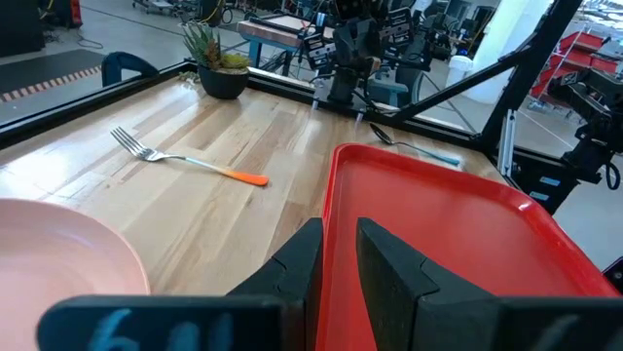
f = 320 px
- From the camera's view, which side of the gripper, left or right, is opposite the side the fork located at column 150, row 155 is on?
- right
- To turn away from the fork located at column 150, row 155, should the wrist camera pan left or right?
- right
